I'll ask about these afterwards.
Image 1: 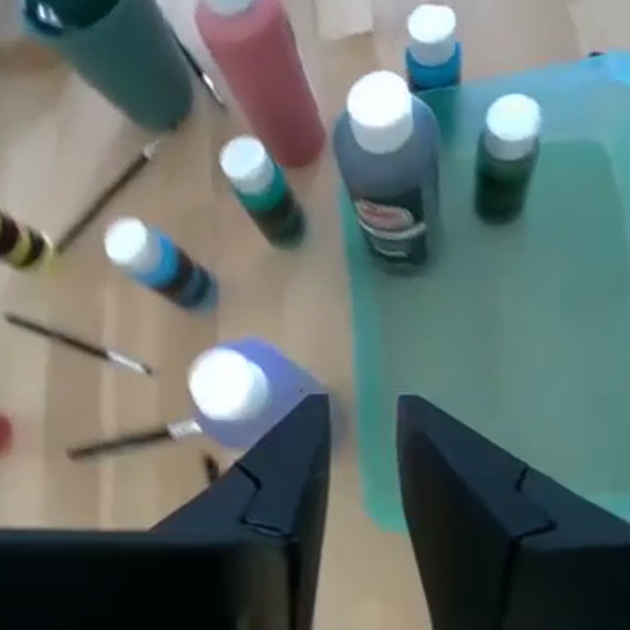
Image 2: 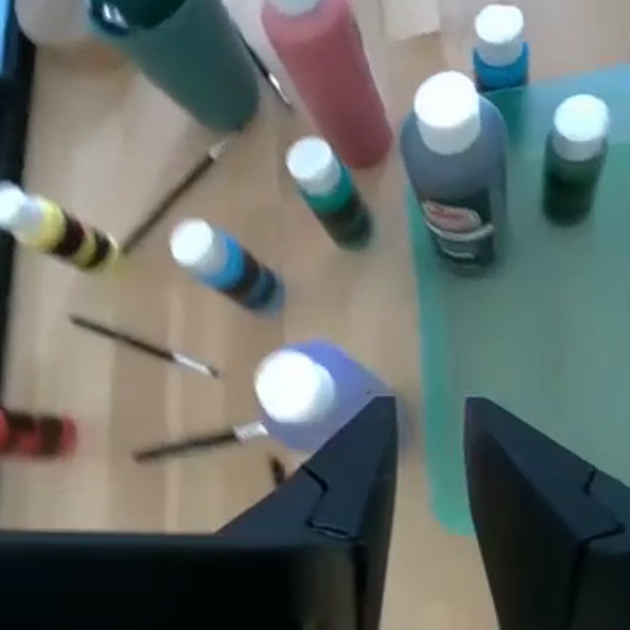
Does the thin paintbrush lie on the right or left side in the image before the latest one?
left

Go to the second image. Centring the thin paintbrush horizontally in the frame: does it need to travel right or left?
right

